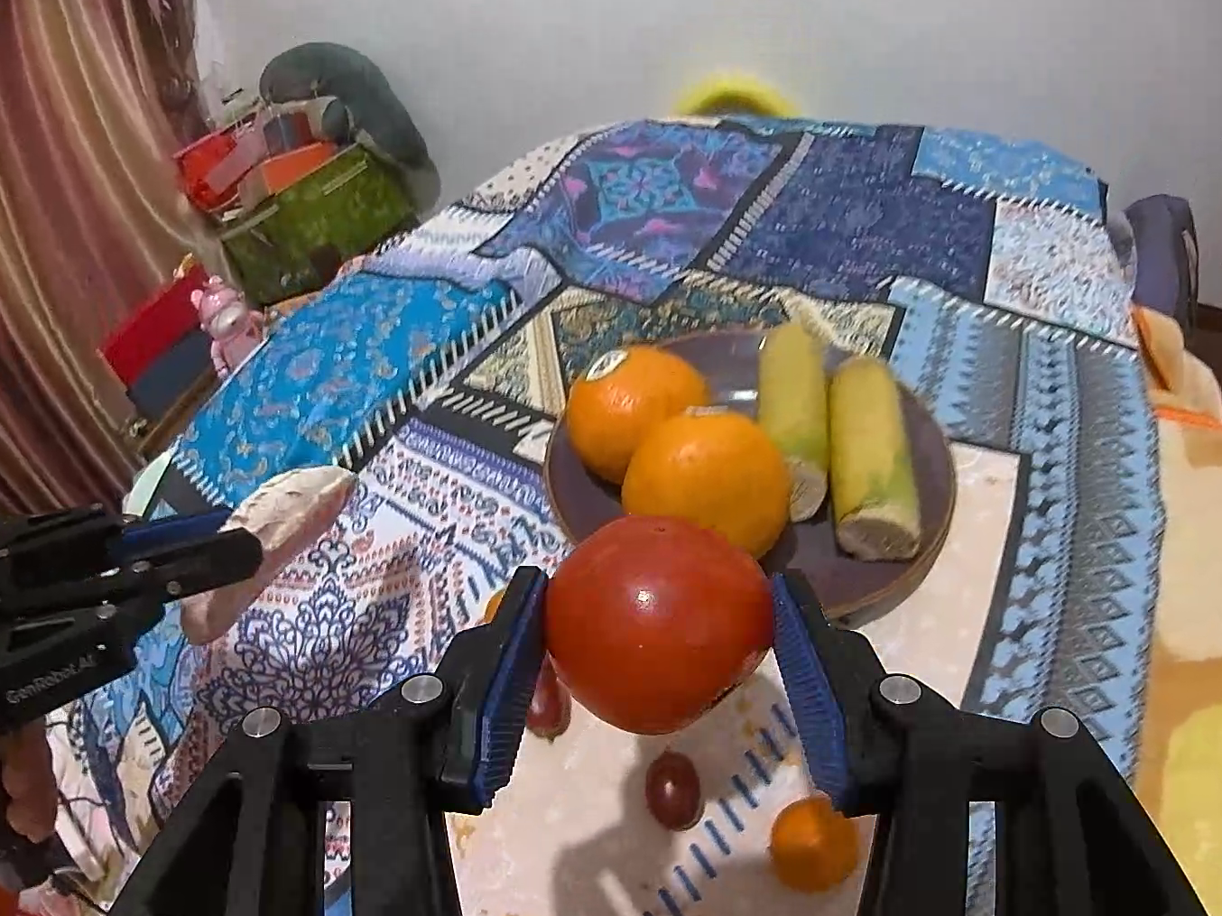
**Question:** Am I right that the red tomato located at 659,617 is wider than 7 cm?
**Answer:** no

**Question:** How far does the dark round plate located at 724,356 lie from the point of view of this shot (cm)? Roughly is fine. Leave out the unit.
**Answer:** 32

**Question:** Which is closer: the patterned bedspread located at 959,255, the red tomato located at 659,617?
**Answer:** red tomato

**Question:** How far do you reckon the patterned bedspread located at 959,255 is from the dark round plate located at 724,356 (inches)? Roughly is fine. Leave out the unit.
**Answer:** 8

